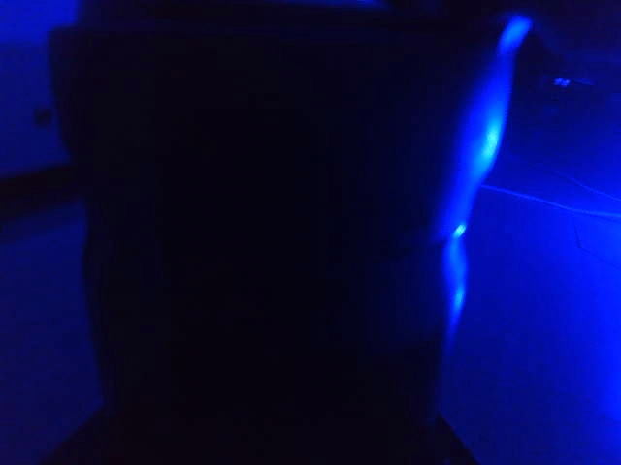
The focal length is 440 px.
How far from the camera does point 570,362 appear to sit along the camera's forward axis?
56.9 centimetres

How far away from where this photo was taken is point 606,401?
516 mm

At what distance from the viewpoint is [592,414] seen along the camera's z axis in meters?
0.49

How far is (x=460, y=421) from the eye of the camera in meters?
0.44

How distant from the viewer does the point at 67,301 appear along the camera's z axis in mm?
475

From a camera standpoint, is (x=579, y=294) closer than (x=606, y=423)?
No

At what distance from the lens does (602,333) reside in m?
0.65

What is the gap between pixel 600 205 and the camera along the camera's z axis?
1.14 meters

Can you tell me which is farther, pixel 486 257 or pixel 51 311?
pixel 486 257

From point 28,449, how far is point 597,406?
563mm

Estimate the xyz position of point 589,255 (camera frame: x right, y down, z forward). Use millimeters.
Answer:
(550, 49, 892)

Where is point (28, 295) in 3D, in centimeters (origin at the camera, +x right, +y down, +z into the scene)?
(-30.5, 6.9, 47.0)

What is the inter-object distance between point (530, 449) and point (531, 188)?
0.85 m

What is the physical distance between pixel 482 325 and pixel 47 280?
543mm

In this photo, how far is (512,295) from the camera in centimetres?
69.2

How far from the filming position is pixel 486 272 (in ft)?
2.43

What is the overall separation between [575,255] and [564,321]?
0.910ft

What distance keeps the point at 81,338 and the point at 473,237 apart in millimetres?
682

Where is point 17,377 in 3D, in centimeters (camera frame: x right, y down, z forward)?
(-25.5, 12.6, 37.8)

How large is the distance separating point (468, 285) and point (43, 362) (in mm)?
564

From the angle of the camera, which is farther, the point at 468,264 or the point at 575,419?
the point at 468,264
